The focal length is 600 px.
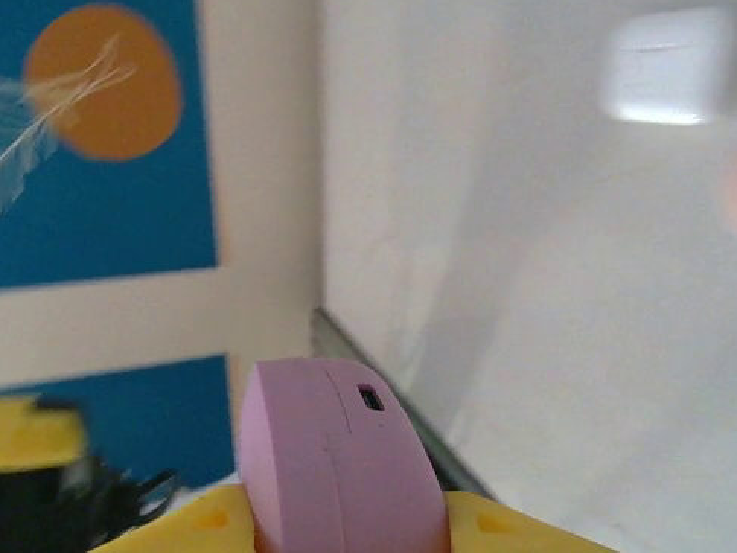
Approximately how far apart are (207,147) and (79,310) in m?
0.256

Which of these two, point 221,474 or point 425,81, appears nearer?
point 425,81

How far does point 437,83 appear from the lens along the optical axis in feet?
1.514

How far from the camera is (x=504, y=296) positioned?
0.411m

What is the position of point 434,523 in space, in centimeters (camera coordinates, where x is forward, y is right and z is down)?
(8.1, 0.9, 3.4)

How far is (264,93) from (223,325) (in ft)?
1.002

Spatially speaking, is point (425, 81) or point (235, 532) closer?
point (235, 532)

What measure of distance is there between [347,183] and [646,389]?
429 mm

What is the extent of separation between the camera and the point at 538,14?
0.350 metres

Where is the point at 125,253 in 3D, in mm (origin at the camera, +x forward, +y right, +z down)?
(725, -299, -28)

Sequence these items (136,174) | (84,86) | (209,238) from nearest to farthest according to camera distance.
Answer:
(84,86)
(136,174)
(209,238)

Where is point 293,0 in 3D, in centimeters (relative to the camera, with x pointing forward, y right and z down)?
(71.5, -8.9, -32.5)

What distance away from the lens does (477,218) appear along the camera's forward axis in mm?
432

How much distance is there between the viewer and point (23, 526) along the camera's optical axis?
0.227 metres

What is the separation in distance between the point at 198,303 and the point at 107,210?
16.4 centimetres

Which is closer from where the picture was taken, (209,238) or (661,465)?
(661,465)

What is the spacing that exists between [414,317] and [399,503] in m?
0.465

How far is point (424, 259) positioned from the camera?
515 millimetres

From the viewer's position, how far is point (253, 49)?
71.5 cm

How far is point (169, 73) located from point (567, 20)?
1.636 feet

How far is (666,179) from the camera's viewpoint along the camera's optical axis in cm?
28.1

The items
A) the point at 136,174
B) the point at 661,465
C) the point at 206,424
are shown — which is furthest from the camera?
the point at 206,424

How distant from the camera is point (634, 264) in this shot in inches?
11.93
